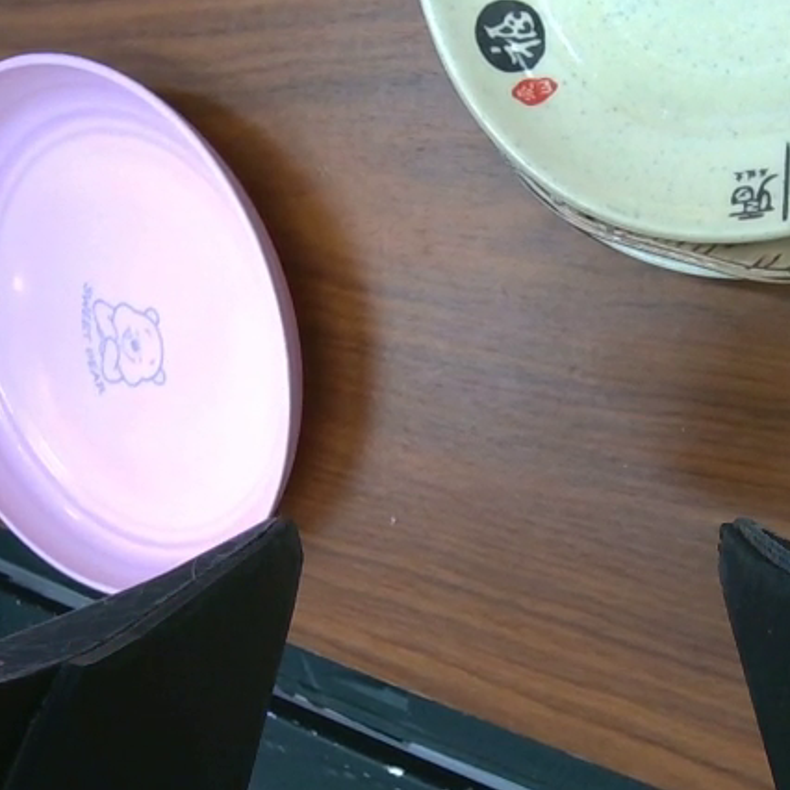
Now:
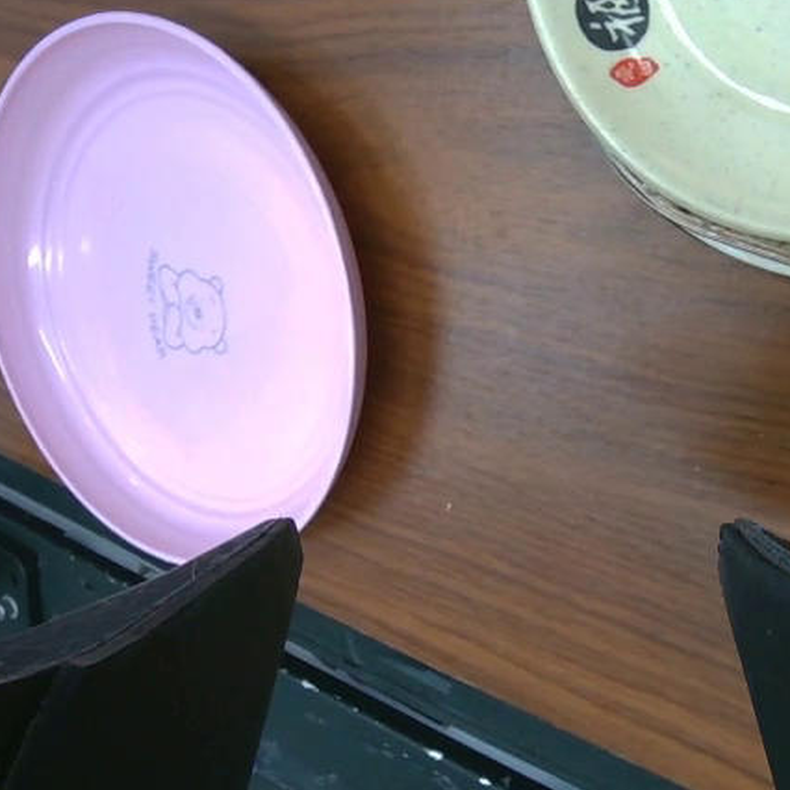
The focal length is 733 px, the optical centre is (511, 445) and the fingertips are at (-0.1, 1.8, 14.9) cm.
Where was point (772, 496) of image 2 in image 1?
[699, 487]
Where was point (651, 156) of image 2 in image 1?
[555, 169]
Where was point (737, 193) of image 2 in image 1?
[636, 199]
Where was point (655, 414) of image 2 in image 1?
[583, 416]
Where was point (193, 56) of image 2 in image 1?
[117, 94]
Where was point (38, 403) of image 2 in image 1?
out of view
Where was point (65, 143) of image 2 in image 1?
out of view
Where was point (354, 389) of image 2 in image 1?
[290, 410]
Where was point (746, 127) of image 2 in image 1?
[641, 137]
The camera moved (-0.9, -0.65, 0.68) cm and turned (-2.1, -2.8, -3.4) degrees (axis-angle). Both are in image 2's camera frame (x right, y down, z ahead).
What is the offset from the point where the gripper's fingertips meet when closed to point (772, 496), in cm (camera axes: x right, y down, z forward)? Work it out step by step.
Match in image 1: (699, 487)
Lens distortion: small
With the camera's turn undone = (699, 487) rotated by (2.1, 2.8, 3.4) degrees = (735, 473)
Parallax in x = 735 - 772 = -37 px
Pixels from centre = 735 - 511 = 224 px
Depth = (focal length × move right - pixels from centre × move ahead) / parallax = (733 × (-0.9) - 224 × 0.68) / (-37) = (-659.7 - 152.32) / (-37) = -812.02 / (-37) = 21.9 cm
Right of the camera = (x - centre x) × depth / focal length = (772 - 511) × 21.9 / 733 = 7.8 cm
Down from the camera = (y - centre y) × depth / focal length = (496 - 445) × 21.9 / 733 = 1.5 cm
Offset = (right, down, depth) - fingertips = (7.8, 1.5, 21.9) - (-0.1, 1.8, 14.9) = (7.9, -0.3, 7.0) cm
Between the fingers? no
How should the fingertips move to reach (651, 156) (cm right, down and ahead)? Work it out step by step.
Match in image 1: (555, 169)
Lens distortion: small
With the camera's turn undone = (555, 169) rotated by (2.1, 2.8, 3.4) degrees = (609, 141)
Parallax in x = 609 - 651 = -42 px
Pixels from centre = 609 - 511 = 98 px
Depth = (focal length × move right - pixels from centre × move ahead) / parallax = (733 × (-0.9) - 98 × 0.68) / (-42) = (-659.7 - 66.64) / (-42) = -726.34 / (-42) = 17.3 cm
Right of the camera = (x - centre x) × depth / focal length = (651 - 511) × 17.3 / 733 = 3.3 cm
Down from the camera = (y - centre y) × depth / focal length = (156 - 445) × 17.3 / 733 = -6.8 cm
Offset = (right, down, depth) - fingertips = (3.3, -6.8, 17.3) - (-0.1, 1.8, 14.9) = (3.4, -8.6, 2.4) cm
Between the fingers? no
